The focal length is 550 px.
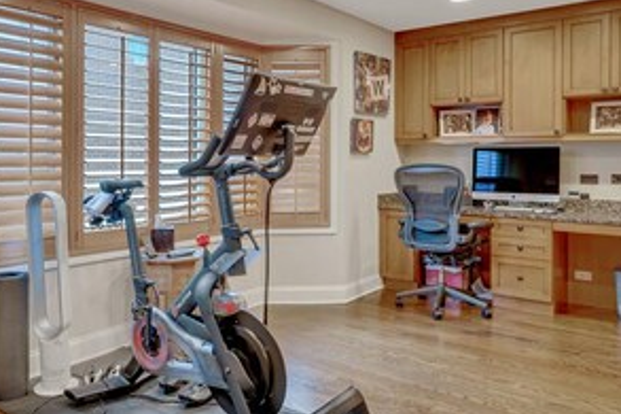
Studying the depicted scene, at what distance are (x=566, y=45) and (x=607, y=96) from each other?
1.72ft

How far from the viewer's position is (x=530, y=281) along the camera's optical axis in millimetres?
5056

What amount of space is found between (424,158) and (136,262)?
3876mm

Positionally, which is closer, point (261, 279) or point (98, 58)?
point (98, 58)

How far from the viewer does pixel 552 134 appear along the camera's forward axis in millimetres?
5207

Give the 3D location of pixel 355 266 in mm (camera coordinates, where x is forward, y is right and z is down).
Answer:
(5226, 335, 519)

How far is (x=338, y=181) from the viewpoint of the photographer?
4.96m

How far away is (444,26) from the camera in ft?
18.3

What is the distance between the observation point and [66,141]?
123 inches

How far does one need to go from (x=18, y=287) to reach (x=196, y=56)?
2221mm

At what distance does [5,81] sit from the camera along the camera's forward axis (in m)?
2.73

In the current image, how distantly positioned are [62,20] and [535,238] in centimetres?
405

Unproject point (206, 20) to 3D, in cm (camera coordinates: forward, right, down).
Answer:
(390, -79, -139)

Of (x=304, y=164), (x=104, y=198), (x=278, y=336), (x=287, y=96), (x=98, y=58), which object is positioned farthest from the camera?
(x=304, y=164)

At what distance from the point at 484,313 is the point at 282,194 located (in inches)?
71.4

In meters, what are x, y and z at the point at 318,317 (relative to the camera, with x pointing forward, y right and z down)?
(4.53, 0.01, 0.86)

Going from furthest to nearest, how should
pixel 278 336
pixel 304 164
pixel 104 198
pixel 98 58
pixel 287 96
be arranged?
pixel 304 164 → pixel 278 336 → pixel 98 58 → pixel 104 198 → pixel 287 96

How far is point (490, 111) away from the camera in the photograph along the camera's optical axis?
5.56 meters

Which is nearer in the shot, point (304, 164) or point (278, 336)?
point (278, 336)

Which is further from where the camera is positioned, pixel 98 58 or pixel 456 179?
pixel 456 179

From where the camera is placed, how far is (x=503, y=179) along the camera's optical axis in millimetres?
5527

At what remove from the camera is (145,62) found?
362 cm

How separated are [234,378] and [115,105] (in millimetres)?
2044
